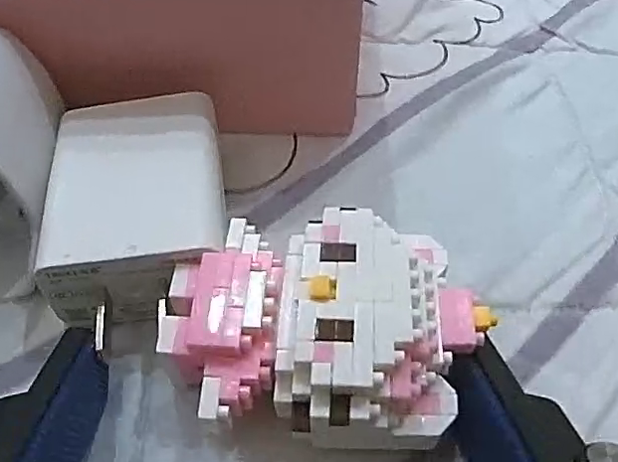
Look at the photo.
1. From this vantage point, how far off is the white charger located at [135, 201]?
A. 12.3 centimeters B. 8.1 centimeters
A
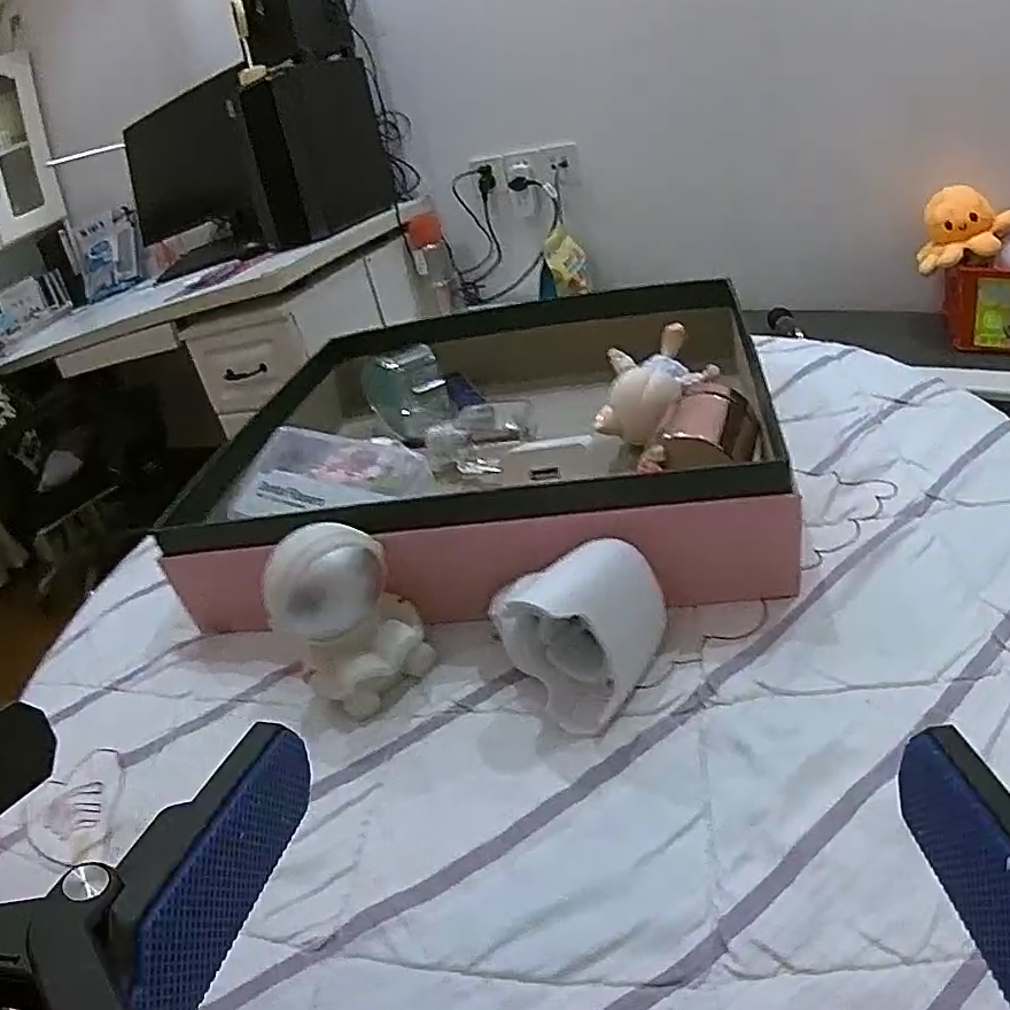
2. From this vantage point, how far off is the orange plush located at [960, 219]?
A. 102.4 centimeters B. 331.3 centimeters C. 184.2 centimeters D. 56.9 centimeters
A
